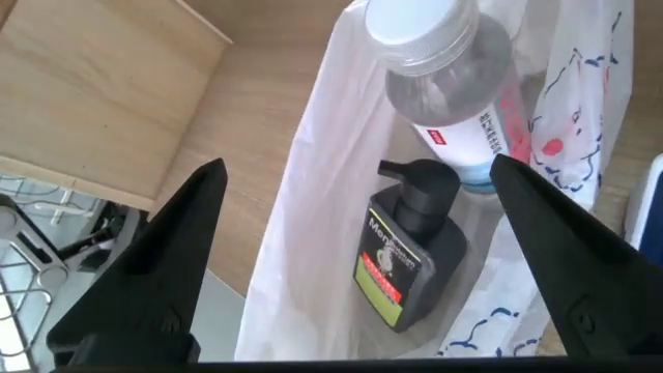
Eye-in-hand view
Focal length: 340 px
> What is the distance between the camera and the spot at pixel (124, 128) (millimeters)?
I'd estimate 504 millimeters.
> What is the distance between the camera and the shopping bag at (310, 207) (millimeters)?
I'd estimate 244 millimeters.
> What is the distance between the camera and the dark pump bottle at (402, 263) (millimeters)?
I'd estimate 214 millimeters.
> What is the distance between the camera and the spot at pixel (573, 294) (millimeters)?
I'd estimate 80 millimeters.
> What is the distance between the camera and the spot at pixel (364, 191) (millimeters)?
I'd estimate 282 millimeters.
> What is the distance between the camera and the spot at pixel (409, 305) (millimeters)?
I'd estimate 224 millimeters.
